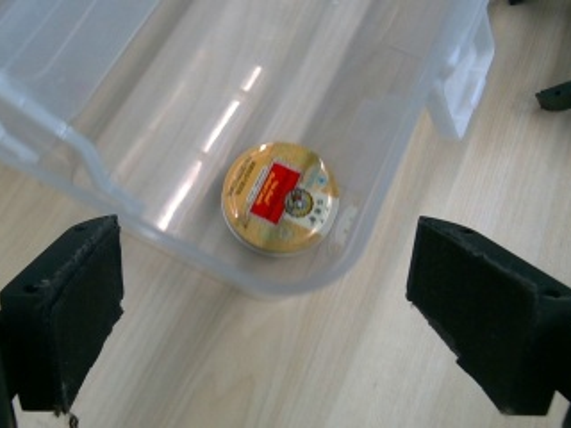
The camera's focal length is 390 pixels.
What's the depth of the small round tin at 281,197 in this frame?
23.2 centimetres.
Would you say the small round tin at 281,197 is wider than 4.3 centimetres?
Yep.
